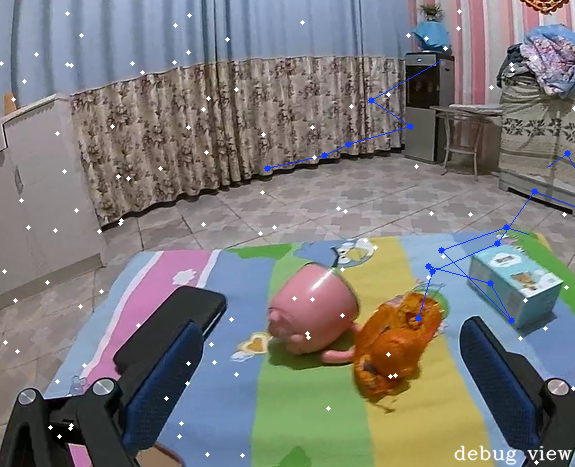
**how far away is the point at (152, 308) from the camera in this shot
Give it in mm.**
377 millimeters.

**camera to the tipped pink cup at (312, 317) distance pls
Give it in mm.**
274 millimeters.

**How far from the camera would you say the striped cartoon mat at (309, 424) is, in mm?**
224 millimeters.

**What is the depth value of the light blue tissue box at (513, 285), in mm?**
274 millimeters.

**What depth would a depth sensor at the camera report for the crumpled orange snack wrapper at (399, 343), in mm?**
242 millimeters.

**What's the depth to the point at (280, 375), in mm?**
277 millimeters.

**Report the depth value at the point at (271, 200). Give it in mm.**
2056 millimeters.

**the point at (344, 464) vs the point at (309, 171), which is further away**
The point at (309, 171).

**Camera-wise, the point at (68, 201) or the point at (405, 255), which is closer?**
The point at (405, 255).

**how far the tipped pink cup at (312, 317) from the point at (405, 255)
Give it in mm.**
220 millimeters.

